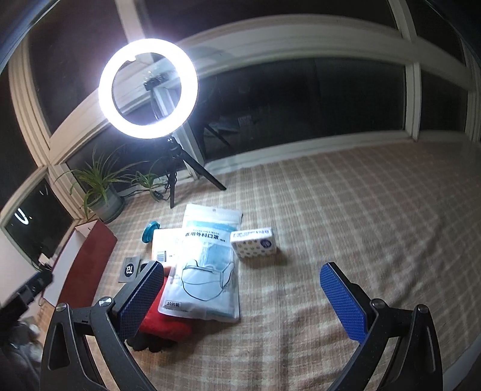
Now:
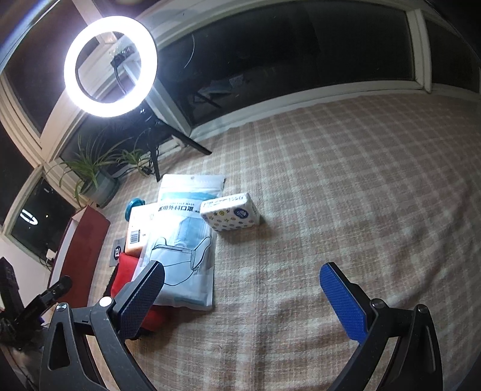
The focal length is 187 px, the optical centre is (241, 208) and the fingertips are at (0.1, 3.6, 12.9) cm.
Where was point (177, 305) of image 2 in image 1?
[207, 318]
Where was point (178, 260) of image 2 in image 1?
[209, 280]
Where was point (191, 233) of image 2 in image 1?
[218, 258]
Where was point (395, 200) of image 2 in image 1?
[380, 236]
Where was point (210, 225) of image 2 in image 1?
[236, 251]
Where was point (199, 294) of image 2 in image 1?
[228, 308]
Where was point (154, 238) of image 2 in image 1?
[185, 260]
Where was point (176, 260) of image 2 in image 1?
[207, 280]
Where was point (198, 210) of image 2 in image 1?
[225, 238]
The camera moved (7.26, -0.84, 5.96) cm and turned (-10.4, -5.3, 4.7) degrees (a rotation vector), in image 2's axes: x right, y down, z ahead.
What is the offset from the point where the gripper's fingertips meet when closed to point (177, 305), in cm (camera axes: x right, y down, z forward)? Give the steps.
Same point in image 1: (207, 318)
Lens distortion: too large to triangulate
Estimated depth: about 22.2 cm
Right of the camera: about -8.8 cm
Down from the camera: about 13.5 cm
Offset = (right, down, depth) - fingertips = (-8.8, 13.5, 22.2) - (0.1, 3.6, 12.9) = (-8.9, 9.9, 9.3) cm
Between the fingers? no
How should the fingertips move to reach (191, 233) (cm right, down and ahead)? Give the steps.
Same point in image 1: (218, 258)
Lens distortion: small
Without the rotation = (218, 258) rotated by (10.4, 5.3, -4.7) degrees = (239, 224)
Disparity in x = 239 - 191 = 48 px
Pixels from centre = 239 - 241 = -2 px
Depth = (focal length * move right - pixels from centre * move ahead) / disparity = (187 * 7.26 - (-2) * 5.96) / 48 = (1357.62 - (-11.92)) / 48 = 1369.54 / 48 = 28.5 cm
Right of the camera: about -7.9 cm
Down from the camera: about 4.0 cm
Offset = (right, down, depth) - fingertips = (-7.9, 4.0, 28.5) - (0.1, 3.6, 12.9) = (-8.0, 0.4, 15.6) cm
Between the fingers? no
